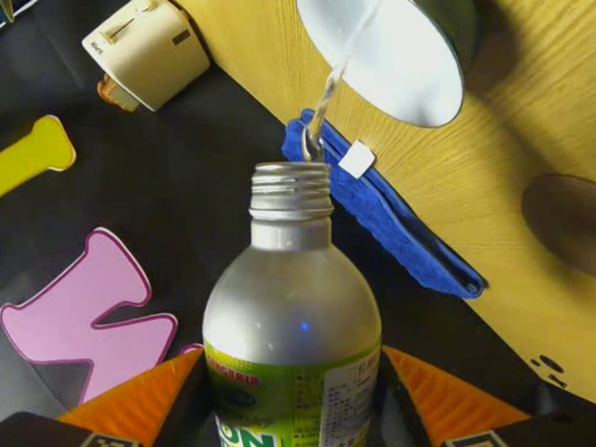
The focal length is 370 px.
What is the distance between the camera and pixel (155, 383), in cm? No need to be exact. 11 centimetres.
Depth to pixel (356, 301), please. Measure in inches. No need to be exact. 4 inches.
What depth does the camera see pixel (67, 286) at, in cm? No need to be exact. 41 centimetres.
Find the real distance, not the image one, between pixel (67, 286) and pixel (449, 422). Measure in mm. 484 millimetres.
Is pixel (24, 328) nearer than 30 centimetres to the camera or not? No.
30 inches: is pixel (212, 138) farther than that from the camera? No.
